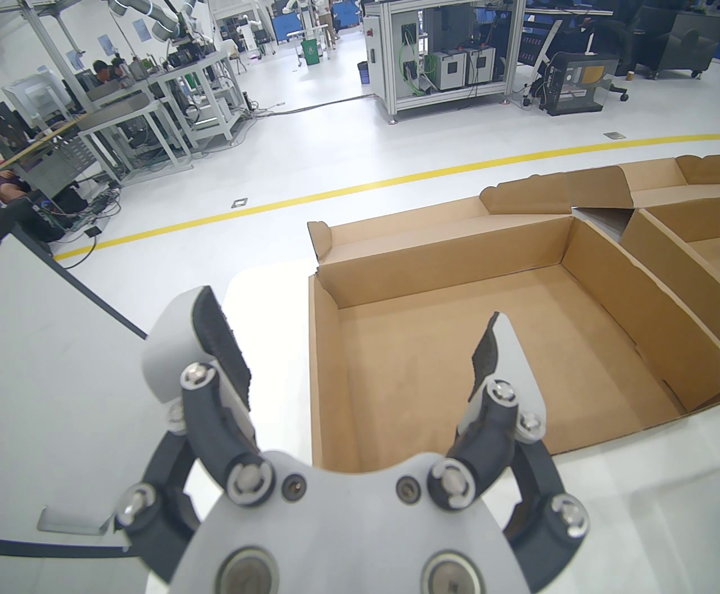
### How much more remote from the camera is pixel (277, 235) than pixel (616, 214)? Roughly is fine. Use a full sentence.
The distance from the camera to pixel (277, 235) exceeds that to pixel (616, 214) by 147 cm.

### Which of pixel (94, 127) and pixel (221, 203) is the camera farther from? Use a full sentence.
Of the two, pixel (94, 127) and pixel (221, 203), the farther is pixel (94, 127).

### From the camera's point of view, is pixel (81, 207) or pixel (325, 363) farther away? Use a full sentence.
Comparing pixel (81, 207) and pixel (325, 363), the more distant object is pixel (81, 207).

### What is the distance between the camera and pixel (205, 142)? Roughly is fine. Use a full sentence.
Pixel (205, 142) lies at roughly 337 cm from the camera.

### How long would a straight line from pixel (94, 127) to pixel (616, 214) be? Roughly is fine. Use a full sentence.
The real-world distance between pixel (94, 127) and pixel (616, 214) is approximately 428 cm.

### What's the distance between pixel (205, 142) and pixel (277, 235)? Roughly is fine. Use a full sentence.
The distance from pixel (205, 142) to pixel (277, 235) is 261 cm.

